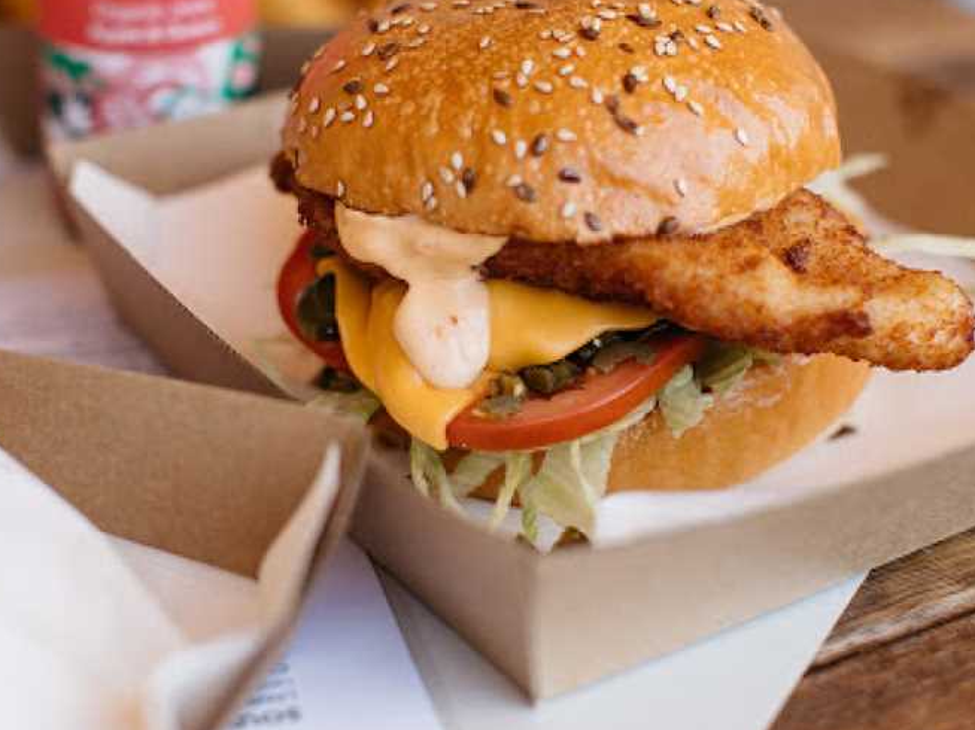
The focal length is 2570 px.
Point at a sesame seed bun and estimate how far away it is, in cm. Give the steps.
Location: (564, 108)
Endpoints: (291, 112), (832, 99)
Size in the image = √((832 − 291)² + (112 − 99)²) = 541 px
True size ≈ 10.8 cm
Distance from the camera = focal length × true size ÷ size in the image = 2570 × 10.8 ÷ 541 = 51.3 cm
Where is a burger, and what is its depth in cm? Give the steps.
Location: (588, 239)
Endpoints: (284, 137), (963, 358)
Size in the image = √((963 − 284)² + (358 − 137)²) = 714 px
True size ≈ 14.3 cm
Distance from the camera = focal length × true size ÷ size in the image = 2570 × 14.3 ÷ 714 = 51.5 cm
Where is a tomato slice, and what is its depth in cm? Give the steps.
Location: (577, 402)
Endpoints: (452, 444), (702, 349)
Size in the image = √((702 − 452)² + (444 − 349)²) = 267 px
True size ≈ 5.3 cm
Distance from the camera = focal length × true size ÷ size in the image = 2570 × 5.3 ÷ 267 = 51.0 cm
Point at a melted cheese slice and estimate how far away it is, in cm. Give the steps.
Location: (510, 343)
Endpoints: (343, 352), (653, 322)
Size in the image = √((653 − 343)² + (352 − 322)²) = 311 px
True size ≈ 6.2 cm
Distance from the camera = focal length × true size ÷ size in the image = 2570 × 6.2 ÷ 311 = 51.2 cm
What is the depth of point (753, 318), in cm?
50.2
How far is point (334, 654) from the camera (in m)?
0.479
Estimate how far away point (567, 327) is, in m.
0.513
